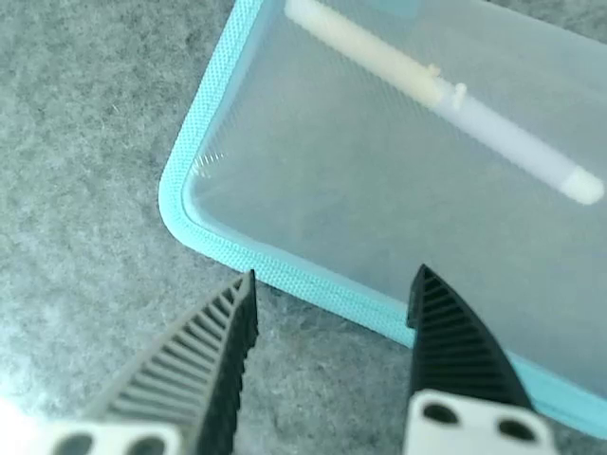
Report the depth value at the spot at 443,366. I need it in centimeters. 8.9
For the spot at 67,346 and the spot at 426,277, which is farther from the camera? spot at 67,346
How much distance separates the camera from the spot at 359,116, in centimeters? 17.2
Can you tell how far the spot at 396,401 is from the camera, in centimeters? 16.3
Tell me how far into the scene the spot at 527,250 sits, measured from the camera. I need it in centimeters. 16.6
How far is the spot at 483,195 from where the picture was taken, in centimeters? 16.8
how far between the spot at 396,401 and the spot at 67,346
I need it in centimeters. 13.0
